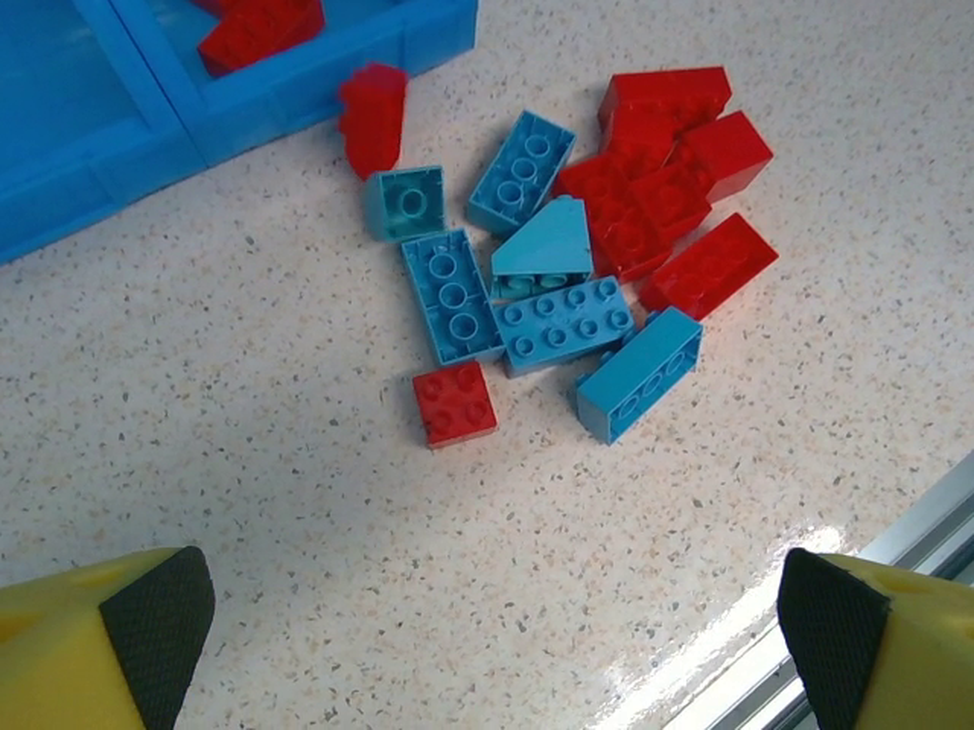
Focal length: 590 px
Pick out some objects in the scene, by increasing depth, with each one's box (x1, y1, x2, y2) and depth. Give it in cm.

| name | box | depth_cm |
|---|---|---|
| blue sloped toy brick | [575, 307, 703, 444] | 26.0 |
| red toy brick | [414, 360, 498, 449] | 26.5 |
| red toy brick | [339, 64, 408, 179] | 27.0 |
| blue sloped toy brick | [113, 0, 478, 164] | 27.6 |
| blue toy brick | [492, 196, 594, 300] | 27.8 |
| blue sloped toy brick | [400, 230, 504, 367] | 28.0 |
| blue sloped toy brick | [496, 277, 635, 377] | 28.1 |
| blue sloped toy brick | [364, 166, 444, 240] | 28.8 |
| red toy brick | [639, 214, 778, 321] | 29.1 |
| red toy brick | [552, 155, 671, 283] | 29.4 |
| red toy brick | [601, 106, 676, 179] | 30.1 |
| red toy brick | [667, 111, 773, 204] | 30.2 |
| red toy brick | [632, 166, 711, 243] | 30.3 |
| blue toy brick | [467, 111, 575, 236] | 30.6 |
| red toy brick | [198, 0, 324, 76] | 30.6 |
| blue sloped toy brick | [0, 0, 204, 263] | 30.7 |
| red toy brick | [598, 67, 732, 131] | 31.2 |

